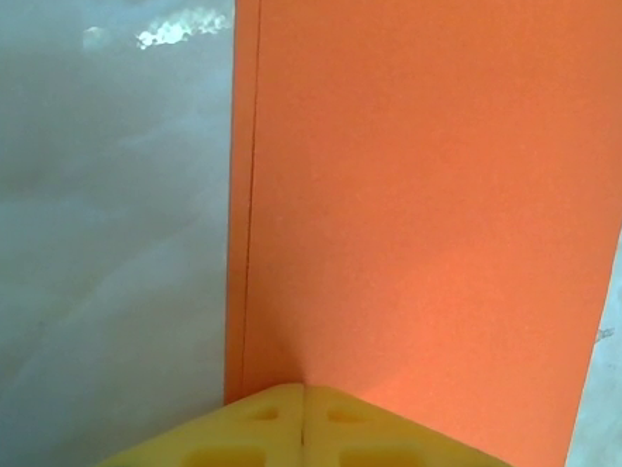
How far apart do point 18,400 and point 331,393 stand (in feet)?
0.145

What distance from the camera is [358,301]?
0.310ft

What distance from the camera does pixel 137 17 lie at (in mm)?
61

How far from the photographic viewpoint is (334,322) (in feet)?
0.305

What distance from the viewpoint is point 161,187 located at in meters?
0.069

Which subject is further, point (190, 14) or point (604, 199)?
point (604, 199)

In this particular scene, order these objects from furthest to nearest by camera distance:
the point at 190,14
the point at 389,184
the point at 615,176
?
the point at 615,176, the point at 389,184, the point at 190,14

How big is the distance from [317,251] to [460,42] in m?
0.041

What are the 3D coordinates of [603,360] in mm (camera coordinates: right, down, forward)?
(78, 34, 151)

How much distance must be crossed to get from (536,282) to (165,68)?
0.093 metres

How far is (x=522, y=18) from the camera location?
0.308 feet

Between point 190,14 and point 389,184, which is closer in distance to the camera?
point 190,14

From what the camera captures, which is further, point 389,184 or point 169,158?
point 389,184

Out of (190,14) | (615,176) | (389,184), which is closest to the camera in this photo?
(190,14)

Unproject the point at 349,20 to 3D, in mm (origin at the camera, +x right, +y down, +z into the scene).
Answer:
(5, -30, 76)

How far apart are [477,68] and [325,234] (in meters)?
0.038

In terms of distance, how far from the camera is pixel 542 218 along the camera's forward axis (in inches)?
4.55

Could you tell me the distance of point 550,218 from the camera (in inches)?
4.61

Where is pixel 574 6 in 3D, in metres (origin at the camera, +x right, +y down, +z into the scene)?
(0.048, -0.042, 0.100)

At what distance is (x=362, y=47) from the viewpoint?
0.079 metres

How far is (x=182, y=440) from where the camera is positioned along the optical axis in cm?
7.3

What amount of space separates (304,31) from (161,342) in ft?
0.153
